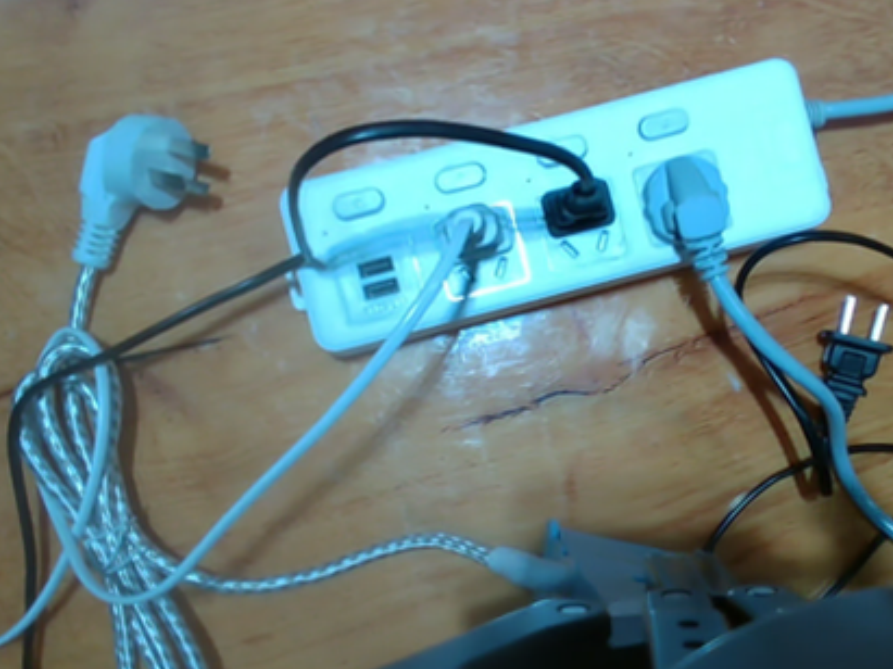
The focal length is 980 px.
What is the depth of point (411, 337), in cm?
41.3
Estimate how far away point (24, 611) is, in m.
0.414
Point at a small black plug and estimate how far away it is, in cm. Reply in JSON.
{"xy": [852, 355], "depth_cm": 40.5}
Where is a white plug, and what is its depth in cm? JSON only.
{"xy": [146, 155], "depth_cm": 39.3}
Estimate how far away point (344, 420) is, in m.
0.419
